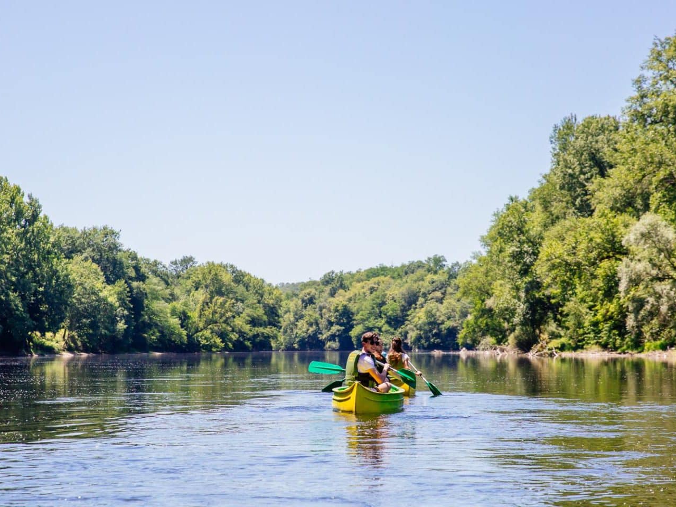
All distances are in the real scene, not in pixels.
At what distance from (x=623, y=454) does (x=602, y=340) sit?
64.7 meters

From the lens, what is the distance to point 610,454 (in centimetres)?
1581

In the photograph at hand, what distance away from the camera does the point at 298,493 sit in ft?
42.0

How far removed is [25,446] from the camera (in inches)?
702

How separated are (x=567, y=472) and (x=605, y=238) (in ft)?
201

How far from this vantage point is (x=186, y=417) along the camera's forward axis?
23.9 meters

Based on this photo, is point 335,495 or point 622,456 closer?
point 335,495

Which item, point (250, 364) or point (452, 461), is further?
point (250, 364)

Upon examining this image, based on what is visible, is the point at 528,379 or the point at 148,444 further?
the point at 528,379

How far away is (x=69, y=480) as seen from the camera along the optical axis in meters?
13.9

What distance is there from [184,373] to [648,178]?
34730 mm

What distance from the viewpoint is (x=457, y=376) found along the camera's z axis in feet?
153

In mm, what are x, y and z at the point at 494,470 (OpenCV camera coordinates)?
(2544, 3542, 14427)

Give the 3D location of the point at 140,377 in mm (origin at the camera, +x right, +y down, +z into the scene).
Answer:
(-10516, 6619, 47622)

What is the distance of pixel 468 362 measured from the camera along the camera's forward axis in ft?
246

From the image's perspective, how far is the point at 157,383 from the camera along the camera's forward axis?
42283 mm

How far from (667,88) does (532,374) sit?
28572 mm

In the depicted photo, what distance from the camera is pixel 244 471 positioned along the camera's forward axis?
14.7 meters

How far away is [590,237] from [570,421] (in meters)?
54.3

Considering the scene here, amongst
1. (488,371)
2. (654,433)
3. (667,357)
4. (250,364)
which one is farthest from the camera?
(250,364)

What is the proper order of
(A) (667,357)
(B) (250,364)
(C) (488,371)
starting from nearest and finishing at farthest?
(C) (488,371) < (A) (667,357) < (B) (250,364)

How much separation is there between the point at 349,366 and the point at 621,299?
48.2 metres

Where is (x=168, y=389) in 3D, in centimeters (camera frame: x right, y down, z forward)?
(-699, 562, 3696)
